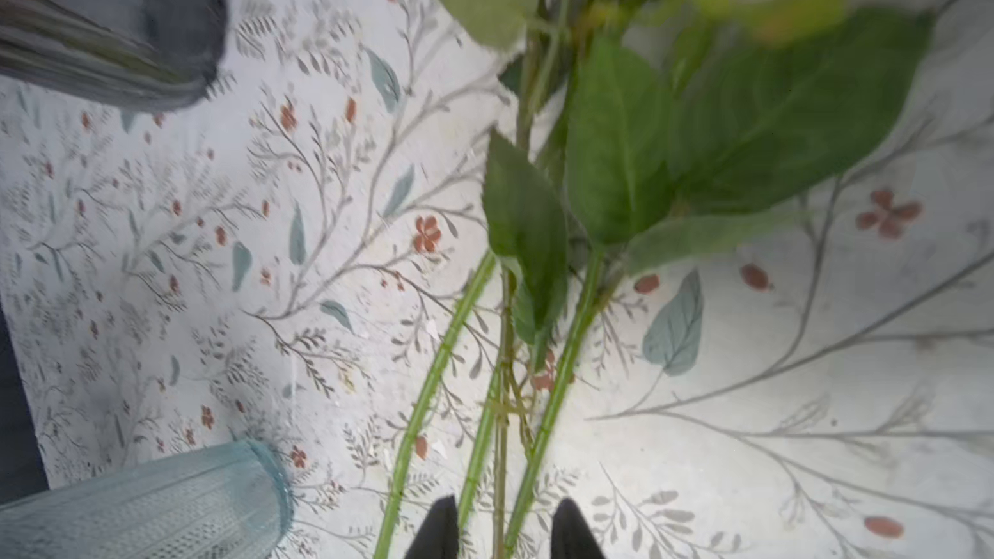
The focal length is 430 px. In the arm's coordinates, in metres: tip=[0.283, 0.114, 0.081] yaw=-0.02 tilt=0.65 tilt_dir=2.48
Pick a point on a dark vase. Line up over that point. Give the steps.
Dark vase: pixel (65, 4)
Going straight down, the gripper lands at: (602, 409)
Gap right in the image ≈ -0.219 m
Gap up in the image ≈ 0.153 m
Image right, in the arm's axes = (cos(yaw), sin(yaw)) = (cos(-0.02), sin(-0.02)) = (1.000, -0.020)
Image up, in the arm's axes = (-sin(yaw), cos(yaw)) = (0.020, 1.000)
Move = gap right · image right + gap up · image up = -0.219 · (1.000, -0.020) + 0.153 · (0.020, 1.000) = (-0.216, 0.157) m
Goal = tip + move = (0.283, 0.114) + (-0.216, 0.157) = (0.067, 0.271) m
Length of the move = √((-0.216)² + 0.157²) = 0.267 m
Lined up before moving (within 0.02 m)? 0.267 ≥ 0.02, so no
